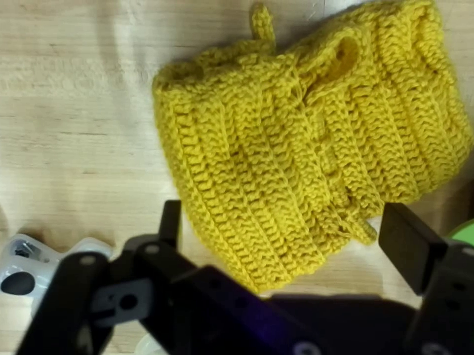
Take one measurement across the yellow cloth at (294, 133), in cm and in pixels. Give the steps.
Actual span ≈ 19.3 cm
Opposite edges: (175, 186), (450, 64)
Apparent span = √((450 − 175)² + (186 − 64)²) = 301 px
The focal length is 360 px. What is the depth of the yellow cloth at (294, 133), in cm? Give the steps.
Depth = focal length × actual span ÷ apparent span = 360 × 19.3 ÷ 301 = 23.1 cm
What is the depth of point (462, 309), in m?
0.084
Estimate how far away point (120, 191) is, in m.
0.278
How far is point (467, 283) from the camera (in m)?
0.093
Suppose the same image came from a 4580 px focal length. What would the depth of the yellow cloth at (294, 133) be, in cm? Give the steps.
Depth = focal length × actual span ÷ apparent span = 4580 × 19.3 ÷ 301 = 293.7 cm
